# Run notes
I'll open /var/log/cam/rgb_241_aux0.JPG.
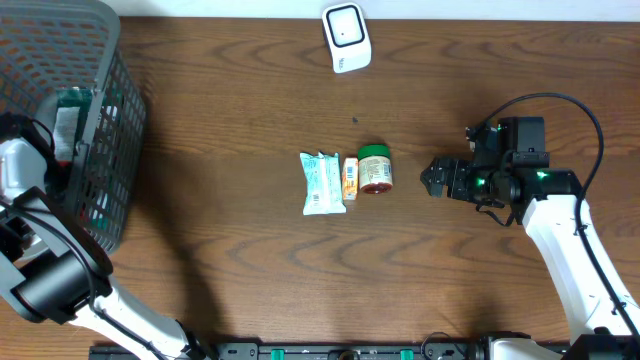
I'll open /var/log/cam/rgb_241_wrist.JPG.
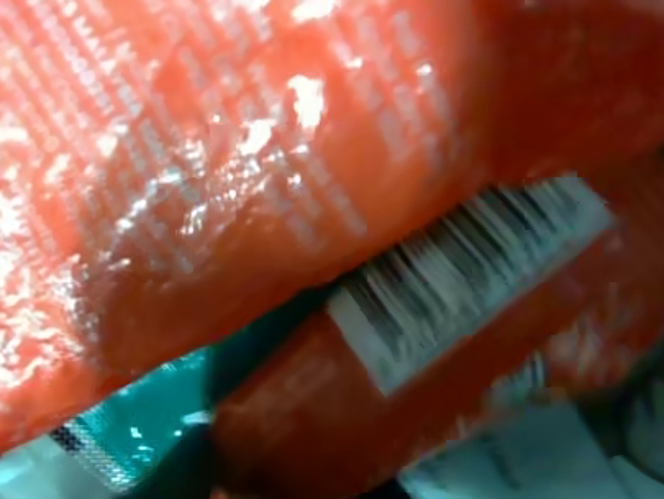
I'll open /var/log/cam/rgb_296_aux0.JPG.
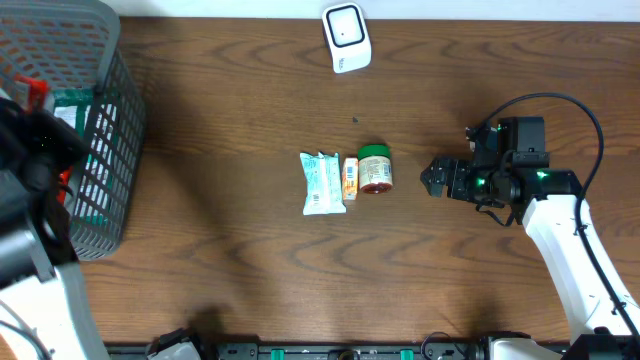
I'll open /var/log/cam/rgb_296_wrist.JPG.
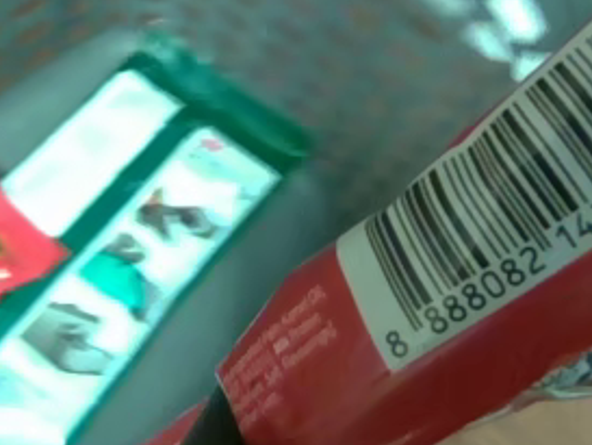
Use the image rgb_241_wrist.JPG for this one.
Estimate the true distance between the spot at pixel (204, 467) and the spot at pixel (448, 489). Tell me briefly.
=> Roughly 4.0 centimeters.
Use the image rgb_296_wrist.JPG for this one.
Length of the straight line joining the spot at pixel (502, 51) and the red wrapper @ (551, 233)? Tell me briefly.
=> roughly 29.3 centimeters
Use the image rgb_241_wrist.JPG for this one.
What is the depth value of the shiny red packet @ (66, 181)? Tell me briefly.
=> About 4.8 centimeters from the camera.
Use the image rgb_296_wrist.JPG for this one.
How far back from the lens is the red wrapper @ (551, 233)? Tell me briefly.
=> About 6.8 centimeters from the camera.
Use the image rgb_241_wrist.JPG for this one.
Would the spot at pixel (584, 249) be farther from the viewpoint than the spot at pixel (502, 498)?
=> No.
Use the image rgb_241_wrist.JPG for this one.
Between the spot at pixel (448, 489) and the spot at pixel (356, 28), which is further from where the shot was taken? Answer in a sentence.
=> My answer is the spot at pixel (448, 489).
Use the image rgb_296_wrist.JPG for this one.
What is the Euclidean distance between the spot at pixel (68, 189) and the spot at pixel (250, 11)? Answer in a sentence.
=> That's roughly 15.9 centimeters.
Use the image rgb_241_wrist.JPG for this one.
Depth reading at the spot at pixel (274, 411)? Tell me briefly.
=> Looks like 7.1 centimeters.
